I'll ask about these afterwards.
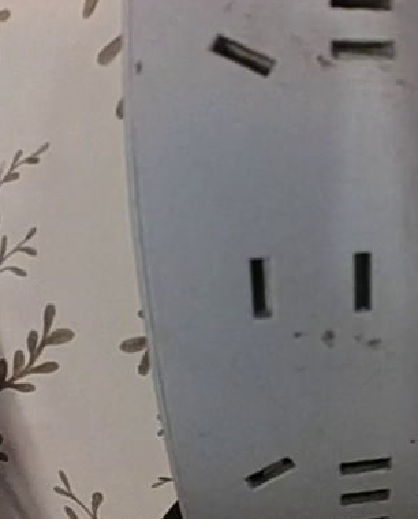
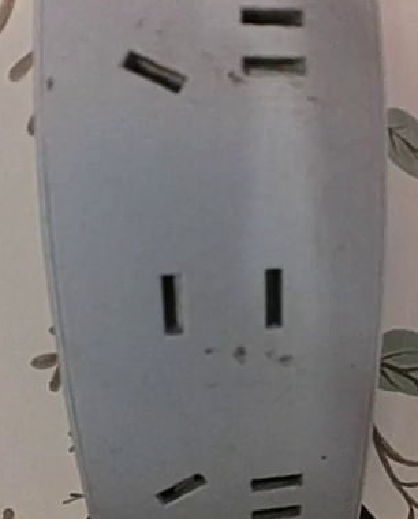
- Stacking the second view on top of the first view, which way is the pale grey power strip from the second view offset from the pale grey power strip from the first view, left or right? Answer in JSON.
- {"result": "left"}
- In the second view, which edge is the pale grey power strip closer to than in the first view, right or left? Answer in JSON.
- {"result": "left"}
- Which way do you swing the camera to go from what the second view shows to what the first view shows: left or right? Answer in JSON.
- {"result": "left"}
